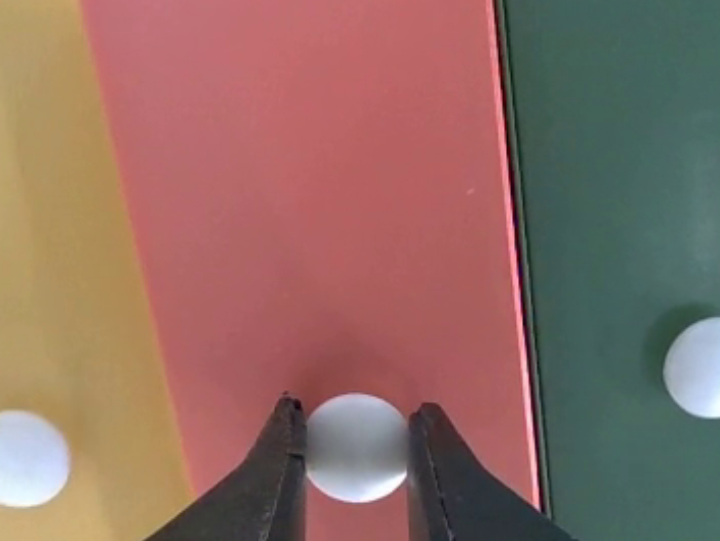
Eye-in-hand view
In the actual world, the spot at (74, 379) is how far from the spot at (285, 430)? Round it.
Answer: 6cm
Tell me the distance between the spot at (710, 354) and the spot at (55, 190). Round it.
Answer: 14cm
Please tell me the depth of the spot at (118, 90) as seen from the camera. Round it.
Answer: 14cm
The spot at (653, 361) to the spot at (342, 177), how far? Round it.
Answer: 8cm
